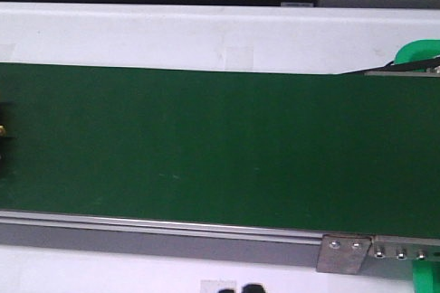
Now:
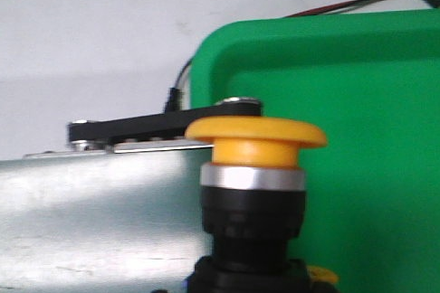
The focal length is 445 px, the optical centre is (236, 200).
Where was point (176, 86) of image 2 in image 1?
hidden
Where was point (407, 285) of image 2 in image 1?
out of view
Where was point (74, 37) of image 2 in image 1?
[305, 52]
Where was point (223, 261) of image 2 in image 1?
moved
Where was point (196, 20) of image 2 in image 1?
[386, 49]
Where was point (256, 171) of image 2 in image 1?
out of view
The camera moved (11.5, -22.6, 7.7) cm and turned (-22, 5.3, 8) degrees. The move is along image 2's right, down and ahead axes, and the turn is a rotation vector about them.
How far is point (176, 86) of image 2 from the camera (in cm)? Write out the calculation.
In image 1: hidden, so can't triangulate
Depth ≈ 31.4 cm
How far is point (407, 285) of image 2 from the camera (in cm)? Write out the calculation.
In image 1: out of view, so can't triangulate
Depth ≈ 29.5 cm
